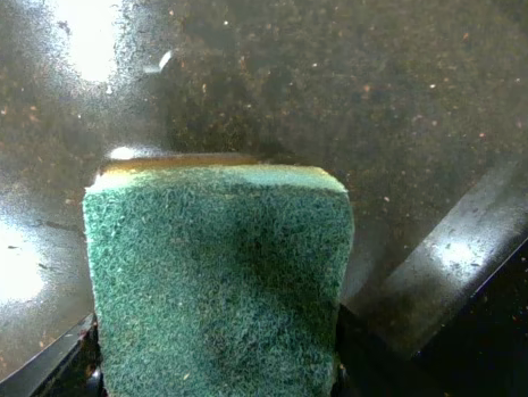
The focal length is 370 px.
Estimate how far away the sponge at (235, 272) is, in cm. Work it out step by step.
True span ≈ 5.3 cm
Edges: (90, 272), (344, 272)
Span in the image = 344 − 90 = 254 px
Distance from the camera = focal length × true span ÷ span in the image = 370 × 5.3 ÷ 254 = 7.7 cm
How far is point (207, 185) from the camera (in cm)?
7.3
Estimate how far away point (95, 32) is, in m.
0.090
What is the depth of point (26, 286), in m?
0.104
